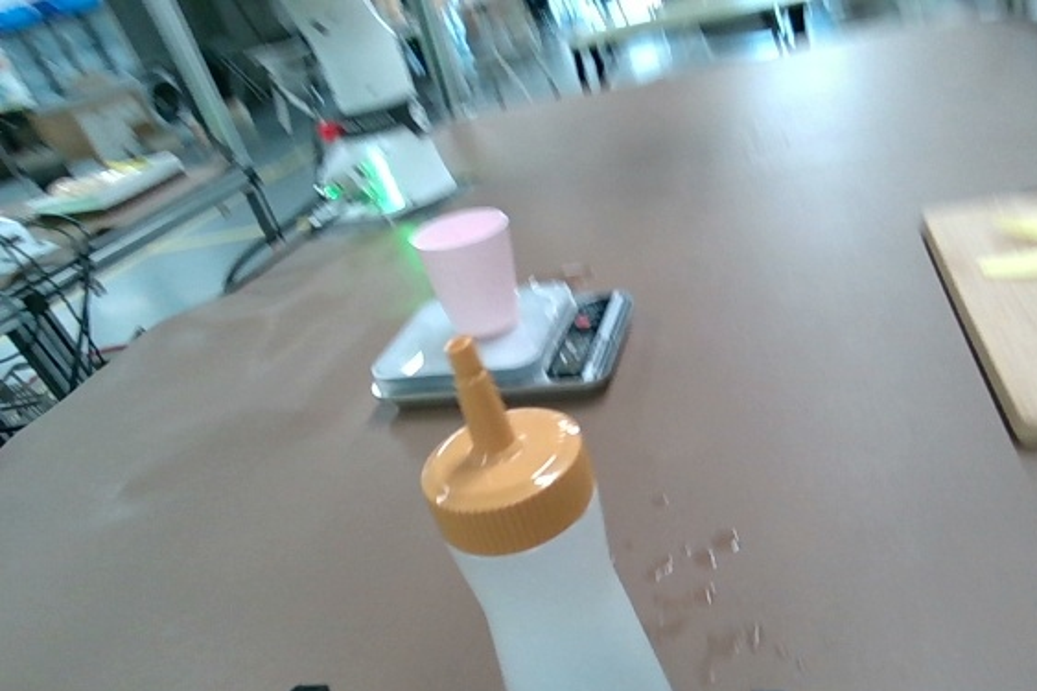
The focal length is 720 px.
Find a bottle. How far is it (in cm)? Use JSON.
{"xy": [551, 625], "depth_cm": 23.5}
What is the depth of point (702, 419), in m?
0.496
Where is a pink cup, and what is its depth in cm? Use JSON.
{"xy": [466, 269], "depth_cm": 53.6}
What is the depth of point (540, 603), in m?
0.229
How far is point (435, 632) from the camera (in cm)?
38.8
